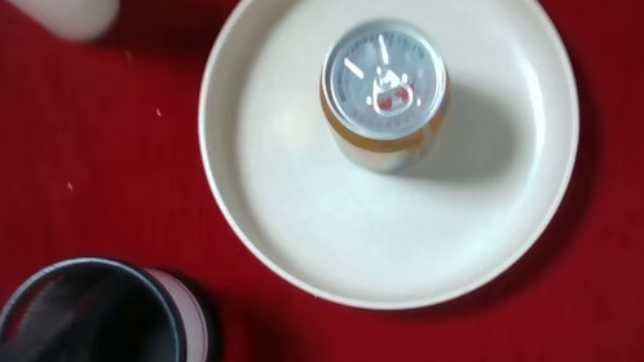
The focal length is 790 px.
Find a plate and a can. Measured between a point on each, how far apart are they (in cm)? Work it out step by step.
Plate: pixel (358, 237), depth ≈ 45.6 cm
Can: pixel (384, 85), depth ≈ 37.9 cm
Gap across the image ≈ 8.1 cm
Depth gap = 45.6 − 37.9 = 7.7 cm
Total distance = √(gap across the image² + depth gap²) = √(8.1² + 7.7²) = 11.2 cm
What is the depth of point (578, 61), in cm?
47.1
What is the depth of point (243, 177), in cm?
45.9
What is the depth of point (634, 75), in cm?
46.9
